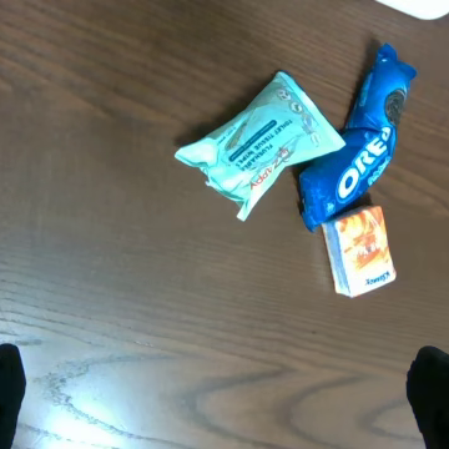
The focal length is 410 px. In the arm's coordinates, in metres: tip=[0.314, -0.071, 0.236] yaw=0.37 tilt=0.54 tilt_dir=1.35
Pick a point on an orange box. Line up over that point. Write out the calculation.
Orange box: pixel (356, 237)
Going straight down, the gripper lands at: (115, 261)
Offset right in the picture ≈ 0.206 m
Offset up in the picture ≈ 0.021 m
Picture right, in the arm's axes = (cos(yaw), sin(yaw)) = (cos(0.37), sin(0.37)) = (0.932, 0.362)
Picture up, in the arm's axes = (-sin(yaw), cos(yaw)) = (-0.362, 0.932)
Move = offset right · picture right + offset up · picture up = 0.206 · (0.932, 0.362) + 0.021 · (-0.362, 0.932) = (0.184, 0.094) m
Target = tip + move = (0.314, -0.071) + (0.184, 0.094) = (0.498, 0.023) m
Length of the move = √(0.184² + 0.094²) = 0.207 m
Lined up before moving (within 0.02 m)? 0.207 ≥ 0.02, so no
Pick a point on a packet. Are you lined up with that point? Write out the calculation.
Packet: pixel (281, 132)
Going straight down, the gripper lands at: (115, 261)
Offset right in the picture ≈ 0.122 m
Offset up in the picture ≈ 0.105 m
Picture right, in the arm's axes = (cos(yaw), sin(yaw)) = (cos(0.37), sin(0.37)) = (0.932, 0.362)
Picture up, in the arm's axes = (-sin(yaw), cos(yaw)) = (-0.362, 0.932)
Move = offset right · picture right + offset up · picture up = 0.122 · (0.932, 0.362) + 0.105 · (-0.362, 0.932) = (0.076, 0.142) m
Target = tip + move = (0.314, -0.071) + (0.076, 0.142) = (0.390, 0.071) m
Length of the move = √(0.076² + 0.142²) = 0.161 m
Lined up (within 0.02 m)? 0.161 ≥ 0.02, so no
